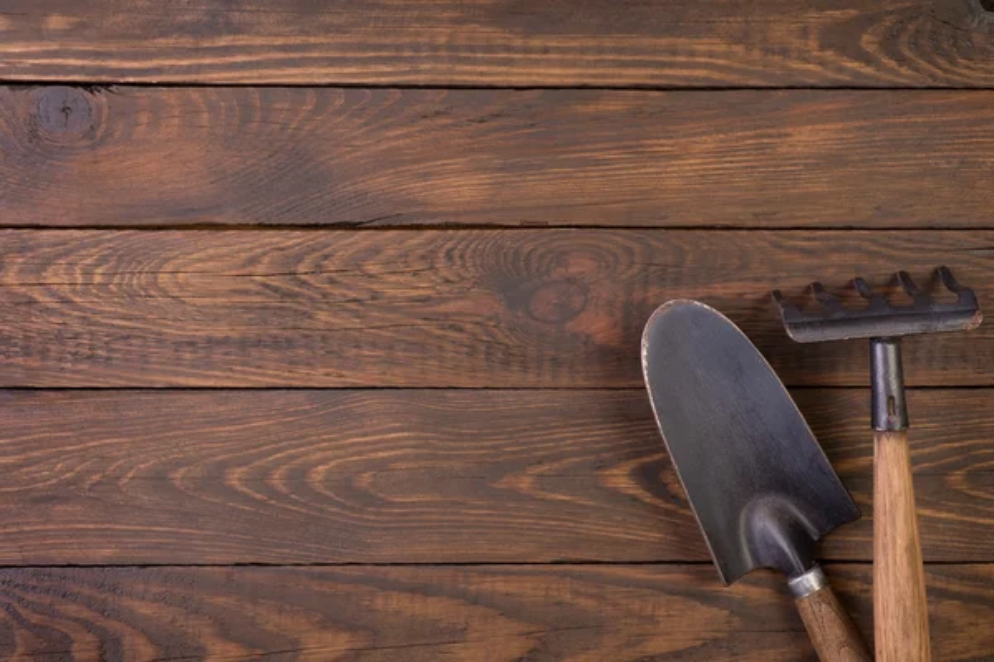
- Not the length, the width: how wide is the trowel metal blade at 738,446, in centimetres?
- 5.6 cm
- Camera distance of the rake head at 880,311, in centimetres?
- 62.1 cm
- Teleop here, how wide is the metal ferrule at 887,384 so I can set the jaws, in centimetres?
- 1.3 cm
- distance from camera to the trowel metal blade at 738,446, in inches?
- 25.2 in
